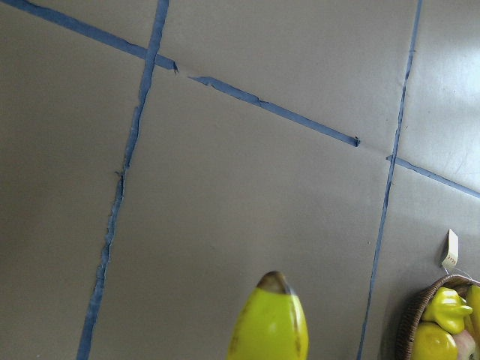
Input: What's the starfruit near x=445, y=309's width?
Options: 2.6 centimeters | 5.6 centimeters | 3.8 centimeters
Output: 5.6 centimeters
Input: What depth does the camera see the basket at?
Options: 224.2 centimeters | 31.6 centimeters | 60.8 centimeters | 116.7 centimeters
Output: 60.8 centimeters
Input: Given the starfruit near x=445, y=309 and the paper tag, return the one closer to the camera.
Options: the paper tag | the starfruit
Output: the starfruit
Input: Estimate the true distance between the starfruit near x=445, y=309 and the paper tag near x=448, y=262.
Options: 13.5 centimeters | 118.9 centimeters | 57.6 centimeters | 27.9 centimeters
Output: 13.5 centimeters
